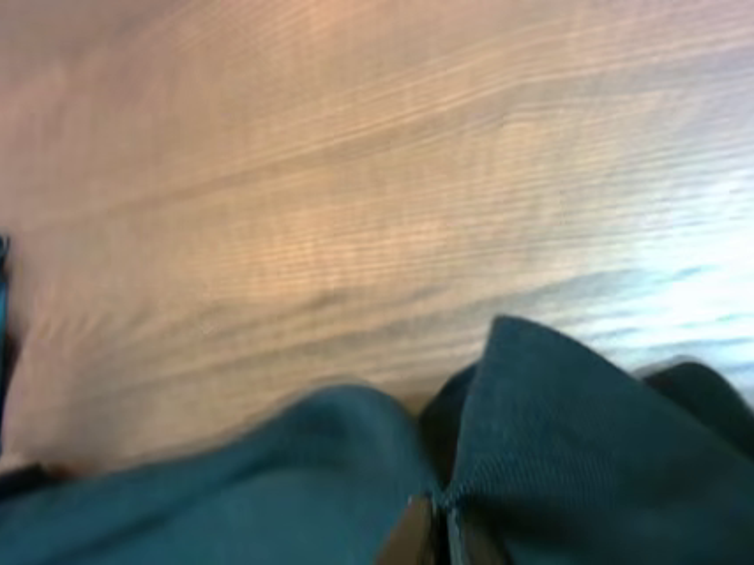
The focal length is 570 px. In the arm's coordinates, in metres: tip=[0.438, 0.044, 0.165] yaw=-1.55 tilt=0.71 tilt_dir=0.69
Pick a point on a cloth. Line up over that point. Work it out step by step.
Cloth: pixel (633, 488)
Going straight down, the gripper lands at: (635, 435)
Error right in the image: about 0.006 m
Error up in the image: about -0.016 m
Image right, in the arm's axes = (cos(yaw), sin(yaw)) = (cos(-1.55), sin(-1.55)) = (0.021, -1.000)
Image up, in the arm's axes = (-sin(yaw), cos(yaw)) = (1.000, 0.021)
Move = error right * image right + error up * image up = 0.006 * (0.021, -1.000) + (-0.016) * (1.000, 0.021) = (-0.016, -0.006) m
Goal = tip + move = (0.438, 0.044) + (-0.016, -0.006) = (0.422, 0.038) m
Length of the move = sqrt((-0.016)^2 + (-0.006)^2) = 0.017 m
Lined up already (within 0.02 m)? 0.017 < 0.02, so yes
